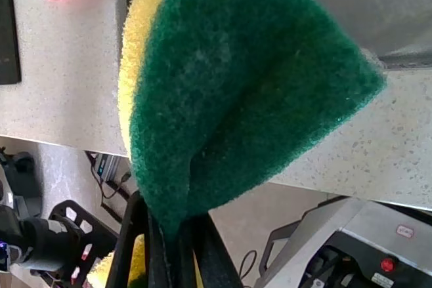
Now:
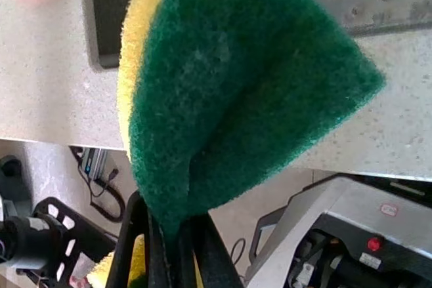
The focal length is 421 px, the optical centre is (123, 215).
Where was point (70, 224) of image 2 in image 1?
[88, 228]
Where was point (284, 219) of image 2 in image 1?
[297, 233]
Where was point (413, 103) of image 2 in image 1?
out of view
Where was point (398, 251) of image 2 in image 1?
[411, 273]
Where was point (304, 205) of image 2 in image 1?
[319, 221]
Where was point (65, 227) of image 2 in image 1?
[82, 232]
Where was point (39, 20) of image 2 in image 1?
[70, 25]
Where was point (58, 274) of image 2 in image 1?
[72, 277]
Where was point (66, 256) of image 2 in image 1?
[82, 260]
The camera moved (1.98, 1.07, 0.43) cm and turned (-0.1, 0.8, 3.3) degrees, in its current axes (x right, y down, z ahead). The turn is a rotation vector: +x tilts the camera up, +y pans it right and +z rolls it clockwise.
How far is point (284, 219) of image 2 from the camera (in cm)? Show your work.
Match in image 1: (297, 233)
Lens distortion: small
Without the rotation = (297, 233) rotated by (0.1, -0.8, -3.3) degrees = (291, 222)
Shift in x = 291 − 284 = 7 px, too small to triangulate
Depth ≈ 109.8 cm
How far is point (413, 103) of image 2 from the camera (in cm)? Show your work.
Match in image 1: out of view, so can't triangulate
Depth ≈ 28.4 cm
